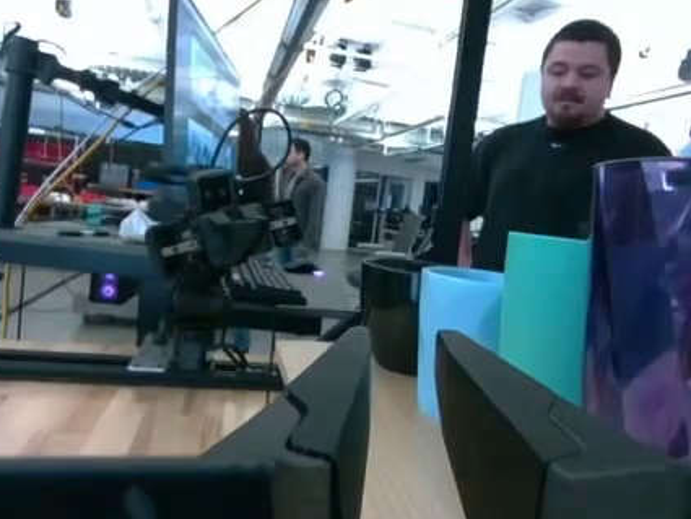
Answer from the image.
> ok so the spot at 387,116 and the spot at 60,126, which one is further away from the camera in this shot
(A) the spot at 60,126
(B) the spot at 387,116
B
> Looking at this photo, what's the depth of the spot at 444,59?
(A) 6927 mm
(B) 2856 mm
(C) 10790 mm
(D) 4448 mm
D
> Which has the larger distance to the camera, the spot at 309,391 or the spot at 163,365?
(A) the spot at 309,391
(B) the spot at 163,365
B
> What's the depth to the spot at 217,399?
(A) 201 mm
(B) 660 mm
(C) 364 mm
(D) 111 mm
B
